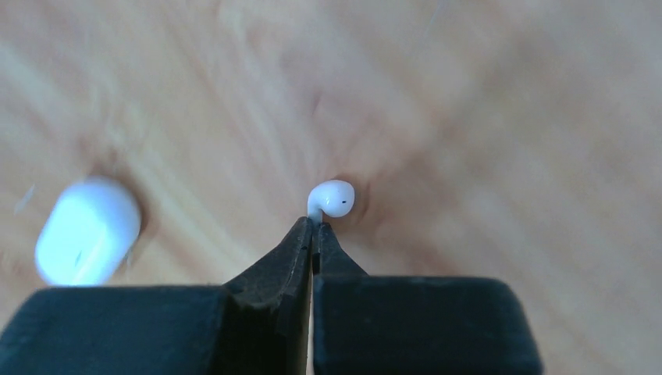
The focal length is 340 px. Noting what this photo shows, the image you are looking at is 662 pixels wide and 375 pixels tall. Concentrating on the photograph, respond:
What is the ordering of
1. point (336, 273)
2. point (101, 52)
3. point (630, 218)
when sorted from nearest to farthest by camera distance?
point (336, 273) < point (630, 218) < point (101, 52)

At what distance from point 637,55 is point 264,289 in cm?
13.8

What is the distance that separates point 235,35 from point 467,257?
0.134 meters

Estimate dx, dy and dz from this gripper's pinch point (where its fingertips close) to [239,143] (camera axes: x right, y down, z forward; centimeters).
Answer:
(-3.4, -3.7, 0.1)

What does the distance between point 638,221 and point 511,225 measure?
0.142ft

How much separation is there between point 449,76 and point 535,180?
0.052 m

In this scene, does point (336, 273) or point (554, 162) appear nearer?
point (336, 273)

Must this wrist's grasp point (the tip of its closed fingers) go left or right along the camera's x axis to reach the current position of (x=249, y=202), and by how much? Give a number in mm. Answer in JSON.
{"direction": "left", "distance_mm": 31}

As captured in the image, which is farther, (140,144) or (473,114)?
(140,144)

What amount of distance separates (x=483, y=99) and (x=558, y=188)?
0.147ft

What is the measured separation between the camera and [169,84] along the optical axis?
0.490ft

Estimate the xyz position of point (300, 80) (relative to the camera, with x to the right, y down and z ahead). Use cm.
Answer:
(-1.1, -4.3, 13.6)

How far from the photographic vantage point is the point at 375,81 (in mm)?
130

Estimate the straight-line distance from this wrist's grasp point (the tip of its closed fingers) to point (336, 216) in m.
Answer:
0.011

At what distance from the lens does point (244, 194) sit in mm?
157

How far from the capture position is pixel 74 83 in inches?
6.31

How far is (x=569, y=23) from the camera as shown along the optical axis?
111mm

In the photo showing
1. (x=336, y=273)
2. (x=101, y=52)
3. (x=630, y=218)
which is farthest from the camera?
(x=101, y=52)

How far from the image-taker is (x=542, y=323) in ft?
0.471

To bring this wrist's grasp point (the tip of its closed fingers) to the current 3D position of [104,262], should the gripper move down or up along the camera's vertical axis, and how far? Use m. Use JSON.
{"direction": "down", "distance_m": 0.020}

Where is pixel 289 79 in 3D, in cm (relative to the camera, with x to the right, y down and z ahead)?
(-1.6, -4.3, 13.7)

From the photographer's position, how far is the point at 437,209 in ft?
0.457

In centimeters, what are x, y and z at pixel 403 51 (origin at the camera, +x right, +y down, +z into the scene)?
(2.8, -5.0, 12.5)

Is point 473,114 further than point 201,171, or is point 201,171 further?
point 201,171

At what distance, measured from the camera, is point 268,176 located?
0.152 meters

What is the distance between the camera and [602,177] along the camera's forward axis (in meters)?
0.122

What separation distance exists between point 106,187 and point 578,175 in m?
0.203
